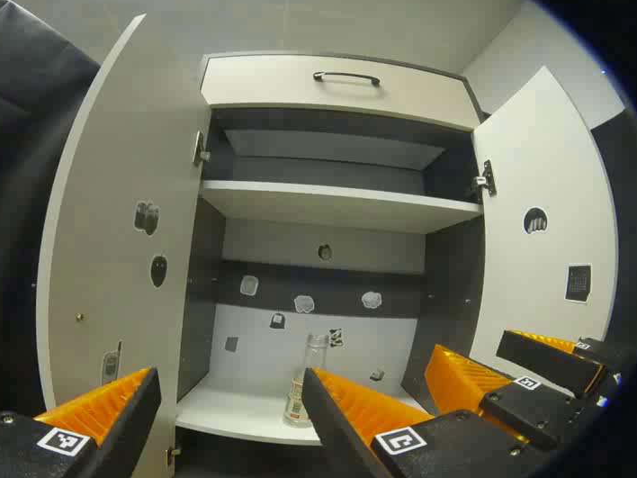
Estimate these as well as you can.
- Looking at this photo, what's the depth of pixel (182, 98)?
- about 29.4 cm
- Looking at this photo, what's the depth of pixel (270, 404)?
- about 46.9 cm
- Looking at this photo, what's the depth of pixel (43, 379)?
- about 9.8 cm
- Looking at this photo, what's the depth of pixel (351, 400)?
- about 11.6 cm
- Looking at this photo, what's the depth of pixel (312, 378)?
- about 14.3 cm
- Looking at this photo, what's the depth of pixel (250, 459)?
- about 43.7 cm
